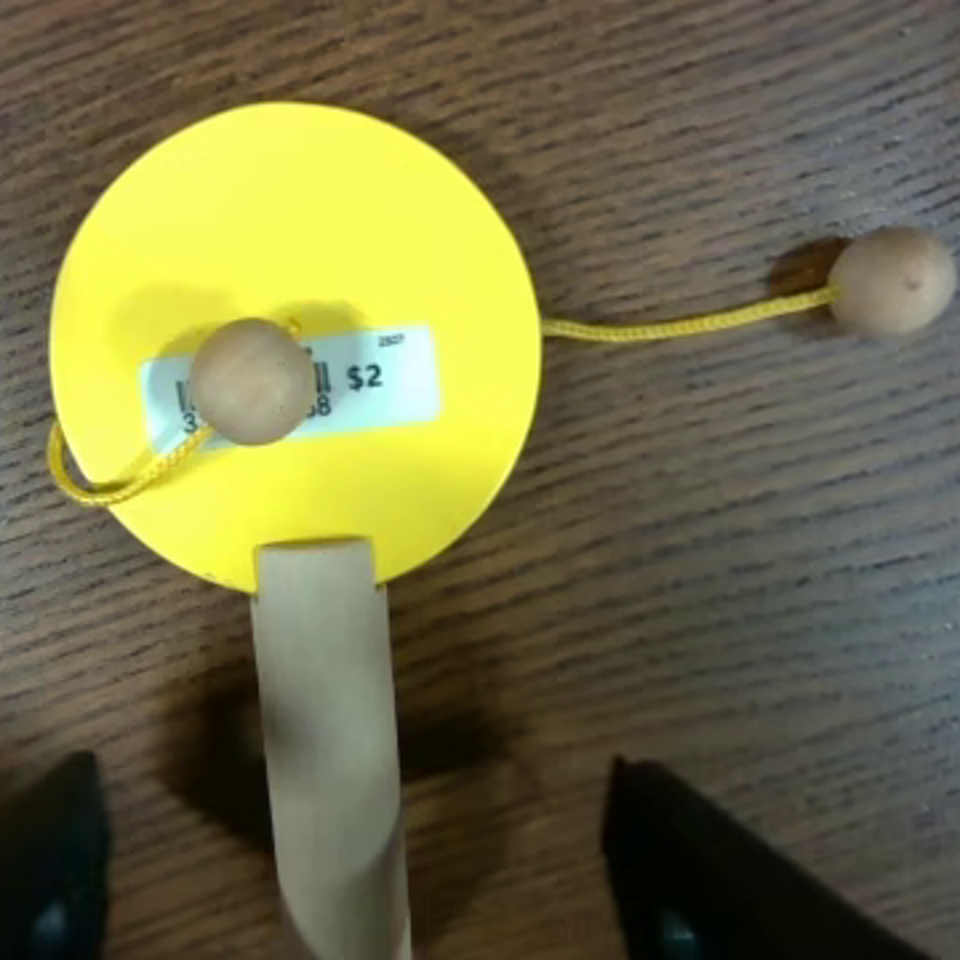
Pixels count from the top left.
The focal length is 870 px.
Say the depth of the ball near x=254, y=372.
About 7.8 cm
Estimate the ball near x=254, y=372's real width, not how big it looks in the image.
About 1.1 cm
